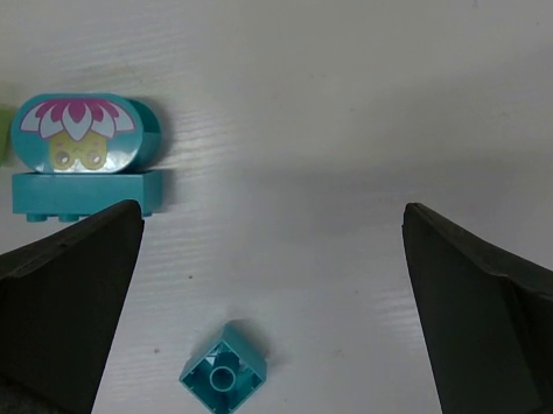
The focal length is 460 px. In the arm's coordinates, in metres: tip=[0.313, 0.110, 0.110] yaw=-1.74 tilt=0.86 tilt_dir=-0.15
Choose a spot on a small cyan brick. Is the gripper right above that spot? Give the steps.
Small cyan brick: at (222, 373)
Spot straight below the gripper: (283, 187)
Error right in the image: about -0.031 m
Error up in the image: about -0.096 m
Image right, in the arm's axes = (cos(yaw), sin(yaw)) = (cos(-1.74), sin(-1.74)) = (-0.168, -0.986)
Image up, in the arm's axes = (-sin(yaw), cos(yaw)) = (0.986, -0.168)
Move = error right * image right + error up * image up = -0.031 * (-0.168, -0.986) + (-0.096) * (0.986, -0.168) = (-0.089, 0.047) m
New position = tip + move = (0.313, 0.110) + (-0.089, 0.047) = (0.224, 0.157) m
Length of the move = sqrt((-0.089)^2 + 0.047^2) = 0.101 m
Lined up (within 0.02 m)? 0.101 >= 0.02, so no
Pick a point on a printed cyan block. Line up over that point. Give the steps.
Printed cyan block: at (81, 152)
Spot straight below the gripper: (283, 187)
Error right in the image: about -0.094 m
Error up in the image: about 0.018 m
Image right, in the arm's axes = (cos(yaw), sin(yaw)) = (cos(-1.74), sin(-1.74)) = (-0.168, -0.986)
Image up, in the arm's axes = (-sin(yaw), cos(yaw)) = (0.986, -0.168)
Move = error right * image right + error up * image up = -0.094 * (-0.168, -0.986) + 0.018 * (0.986, -0.168) = (0.034, 0.090) m
New position = tip + move = (0.313, 0.110) + (0.034, 0.090) = (0.347, 0.200) m
Length of the move = sqrt(0.034^2 + 0.090^2) = 0.096 m
Lined up to begin with (within 0.02 m)? 0.096 >= 0.02, so no
